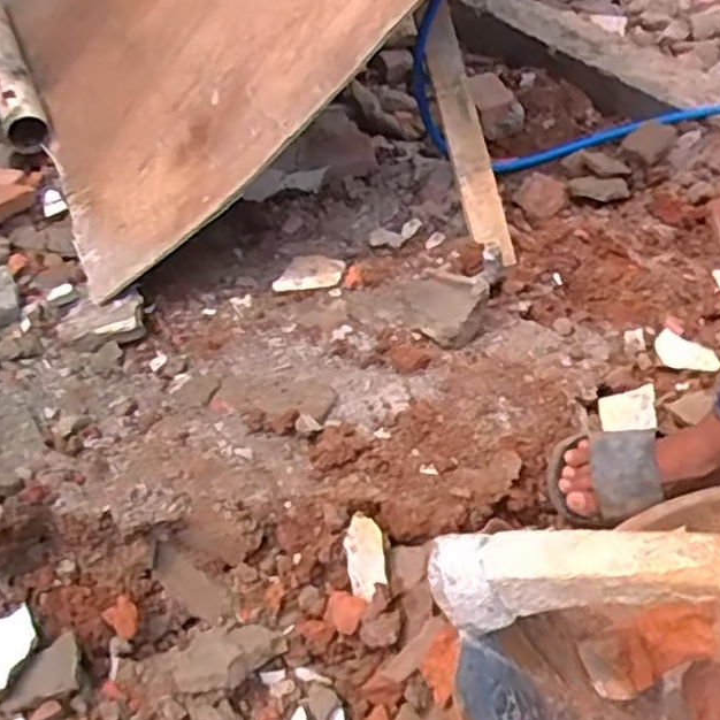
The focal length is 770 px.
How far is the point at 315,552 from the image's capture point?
85.8 cm

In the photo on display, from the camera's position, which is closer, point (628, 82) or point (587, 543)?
point (587, 543)

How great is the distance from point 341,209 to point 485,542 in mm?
973

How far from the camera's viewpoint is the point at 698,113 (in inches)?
56.79

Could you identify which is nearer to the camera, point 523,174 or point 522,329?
point 522,329

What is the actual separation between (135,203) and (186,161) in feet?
0.404

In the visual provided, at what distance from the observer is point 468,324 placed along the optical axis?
107.2cm

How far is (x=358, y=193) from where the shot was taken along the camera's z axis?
141.4cm

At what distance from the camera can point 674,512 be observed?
2.544 ft

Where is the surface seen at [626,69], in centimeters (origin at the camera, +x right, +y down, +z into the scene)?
(56.3, -61.4, 162.4)

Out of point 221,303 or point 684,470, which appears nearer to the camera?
point 684,470

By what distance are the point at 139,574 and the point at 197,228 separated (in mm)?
510

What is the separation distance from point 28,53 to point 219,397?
49.00 inches

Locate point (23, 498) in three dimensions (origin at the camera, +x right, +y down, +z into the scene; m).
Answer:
(-0.375, 0.155, 0.855)

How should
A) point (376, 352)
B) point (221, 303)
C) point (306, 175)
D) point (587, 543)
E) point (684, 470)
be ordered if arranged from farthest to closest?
1. point (306, 175)
2. point (221, 303)
3. point (376, 352)
4. point (684, 470)
5. point (587, 543)

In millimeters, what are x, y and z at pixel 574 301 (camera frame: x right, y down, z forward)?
(336, -91, 1214)

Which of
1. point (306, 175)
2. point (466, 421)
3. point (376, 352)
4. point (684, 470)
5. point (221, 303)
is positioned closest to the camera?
point (684, 470)

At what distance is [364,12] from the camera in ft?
3.576

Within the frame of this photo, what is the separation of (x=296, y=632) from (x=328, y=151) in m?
0.946

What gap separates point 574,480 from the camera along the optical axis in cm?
87.6

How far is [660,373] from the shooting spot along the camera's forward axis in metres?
1.067

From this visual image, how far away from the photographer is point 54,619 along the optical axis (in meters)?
0.831

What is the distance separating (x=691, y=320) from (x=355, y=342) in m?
0.498
